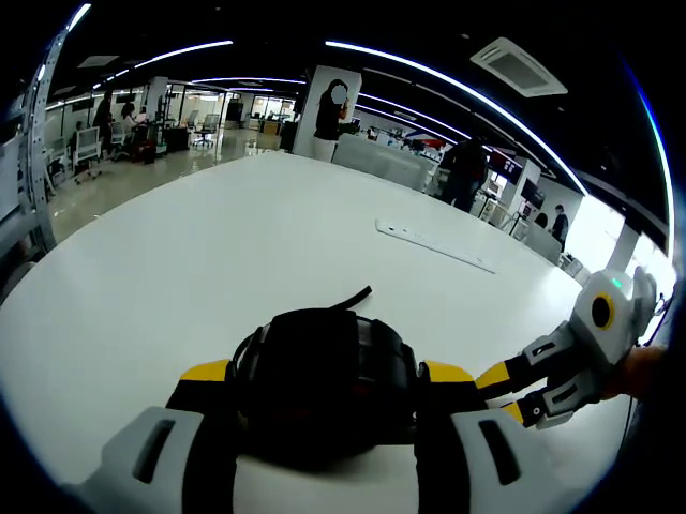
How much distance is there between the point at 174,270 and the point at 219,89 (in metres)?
6.727

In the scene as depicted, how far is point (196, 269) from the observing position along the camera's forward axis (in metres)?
0.199

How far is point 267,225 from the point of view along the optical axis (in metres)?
0.310

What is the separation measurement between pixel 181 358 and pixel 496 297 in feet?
1.452

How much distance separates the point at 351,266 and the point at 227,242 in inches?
6.10

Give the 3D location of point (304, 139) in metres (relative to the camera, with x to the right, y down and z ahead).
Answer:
(-0.659, -2.640, 4.374)

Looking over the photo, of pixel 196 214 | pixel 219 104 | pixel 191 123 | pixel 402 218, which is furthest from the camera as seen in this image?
pixel 219 104

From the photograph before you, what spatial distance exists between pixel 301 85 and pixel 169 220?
19.966 feet

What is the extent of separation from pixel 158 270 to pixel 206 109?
651.9 cm

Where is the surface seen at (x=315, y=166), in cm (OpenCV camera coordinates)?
(-7.4, -35.6, 79.5)

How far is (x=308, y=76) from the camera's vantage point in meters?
4.034

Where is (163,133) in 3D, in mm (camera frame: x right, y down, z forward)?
(-3298, -2458, 2852)

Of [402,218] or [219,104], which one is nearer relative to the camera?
[402,218]

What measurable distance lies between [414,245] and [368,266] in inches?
5.84

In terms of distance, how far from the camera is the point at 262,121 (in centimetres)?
489.3

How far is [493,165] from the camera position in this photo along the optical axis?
2636 millimetres

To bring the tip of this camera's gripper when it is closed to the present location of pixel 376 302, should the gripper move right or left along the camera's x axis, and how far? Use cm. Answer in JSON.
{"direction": "right", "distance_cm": 4.0}

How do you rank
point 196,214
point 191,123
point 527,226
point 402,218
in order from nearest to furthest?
point 196,214 → point 402,218 → point 527,226 → point 191,123

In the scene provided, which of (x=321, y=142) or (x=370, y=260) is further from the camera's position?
(x=321, y=142)

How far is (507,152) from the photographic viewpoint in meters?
4.418

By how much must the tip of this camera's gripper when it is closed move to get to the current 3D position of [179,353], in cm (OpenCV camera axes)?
(-11.5, 0.8, 0.8)

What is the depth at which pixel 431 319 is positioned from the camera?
0.232 m

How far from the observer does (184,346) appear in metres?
0.130

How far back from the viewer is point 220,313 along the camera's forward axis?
0.167m

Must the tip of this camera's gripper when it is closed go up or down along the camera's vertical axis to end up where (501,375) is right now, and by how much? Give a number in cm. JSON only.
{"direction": "down", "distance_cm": 3.1}

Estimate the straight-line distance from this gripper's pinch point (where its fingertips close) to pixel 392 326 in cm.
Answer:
10.8

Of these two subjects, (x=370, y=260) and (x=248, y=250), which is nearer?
(x=248, y=250)
